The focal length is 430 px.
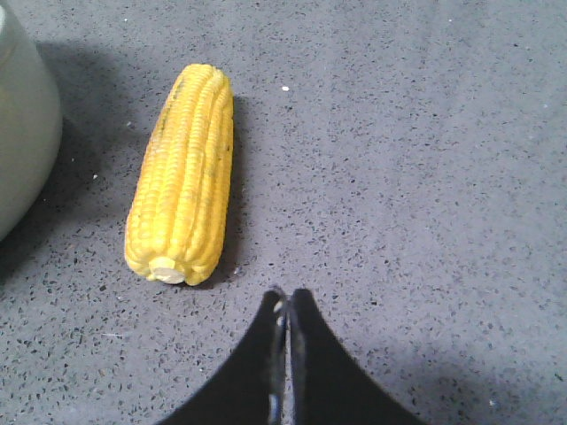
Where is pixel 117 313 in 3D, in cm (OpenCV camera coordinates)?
(-9.1, 6.0, 23.5)

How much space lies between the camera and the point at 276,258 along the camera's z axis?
9.87 inches

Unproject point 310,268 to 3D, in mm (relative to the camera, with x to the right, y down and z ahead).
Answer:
(13, 37, 246)

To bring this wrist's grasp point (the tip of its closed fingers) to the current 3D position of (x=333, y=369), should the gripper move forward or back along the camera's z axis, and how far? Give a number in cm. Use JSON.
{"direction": "back", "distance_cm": 4.0}

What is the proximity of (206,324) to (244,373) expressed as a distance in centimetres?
16.0

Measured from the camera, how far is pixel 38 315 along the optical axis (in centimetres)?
23.7

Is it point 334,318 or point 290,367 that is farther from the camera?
point 334,318

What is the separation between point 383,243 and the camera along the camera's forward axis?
0.831 ft

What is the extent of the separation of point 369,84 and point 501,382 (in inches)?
8.84

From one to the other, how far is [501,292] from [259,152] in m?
0.17

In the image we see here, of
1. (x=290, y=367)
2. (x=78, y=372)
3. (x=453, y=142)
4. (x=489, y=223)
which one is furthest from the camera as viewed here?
(x=453, y=142)

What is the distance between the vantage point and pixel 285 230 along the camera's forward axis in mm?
262

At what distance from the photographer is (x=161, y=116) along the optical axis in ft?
0.88

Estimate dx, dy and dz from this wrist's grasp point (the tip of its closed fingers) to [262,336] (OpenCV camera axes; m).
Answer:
(-0.006, -0.004, -0.028)

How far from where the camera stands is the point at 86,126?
0.33 meters

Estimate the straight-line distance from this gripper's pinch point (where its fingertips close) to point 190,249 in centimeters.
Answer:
10.5

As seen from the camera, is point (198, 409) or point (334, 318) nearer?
point (198, 409)

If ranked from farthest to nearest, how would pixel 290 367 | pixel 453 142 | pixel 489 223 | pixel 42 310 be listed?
pixel 453 142 > pixel 489 223 > pixel 42 310 > pixel 290 367

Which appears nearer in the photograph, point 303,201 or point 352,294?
point 352,294

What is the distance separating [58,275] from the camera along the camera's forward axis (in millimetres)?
251

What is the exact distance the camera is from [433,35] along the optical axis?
0.37 m

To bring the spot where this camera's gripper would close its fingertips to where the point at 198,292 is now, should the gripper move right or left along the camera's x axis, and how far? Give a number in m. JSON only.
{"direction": "left", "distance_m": 0.049}

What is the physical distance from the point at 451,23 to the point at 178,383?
0.36m

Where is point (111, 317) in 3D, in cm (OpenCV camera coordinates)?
(-9.4, 6.1, 23.4)

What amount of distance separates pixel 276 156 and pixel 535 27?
26.1 cm

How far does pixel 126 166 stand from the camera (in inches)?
11.78

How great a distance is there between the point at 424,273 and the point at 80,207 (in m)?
0.21
